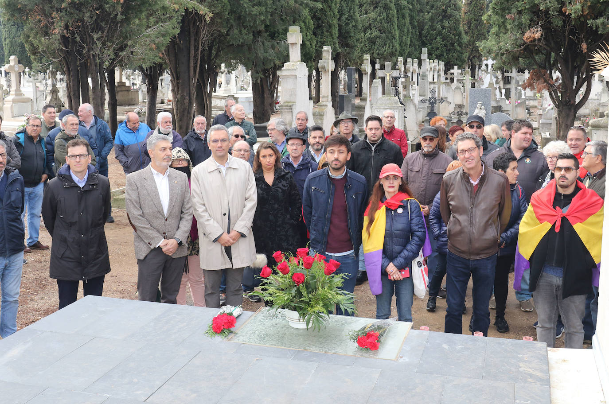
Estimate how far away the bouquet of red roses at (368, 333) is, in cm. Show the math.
Opposite edges: (349, 338), (392, 324)
Real size ≈ 28.6 cm
Size in pixels = √((392 − 349)² + (338 − 324)²) = 45 px
Focal length ≈ 610 px
Distance from the camera = focal length × real size / size in pixels = 610 × 28.6 / 45 = 387.7 cm
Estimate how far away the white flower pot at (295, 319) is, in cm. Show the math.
Opposite edges: (286, 309), (302, 329)
Real size ≈ 16.9 cm
Size in pixels = √((302 − 286)² + (329 − 309)²) = 26 px
Distance from the camera = focal length × real size / size in pixels = 610 × 16.9 / 26 = 396.5 cm
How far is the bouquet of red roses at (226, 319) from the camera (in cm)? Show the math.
Opposite edges: (205, 334), (241, 307)
Real size ≈ 29.6 cm
Size in pixels = √((241 − 205)² + (334 − 307)²) = 45 px
Distance from the camera = focal length × real size / size in pixels = 610 × 29.6 / 45 = 401.2 cm
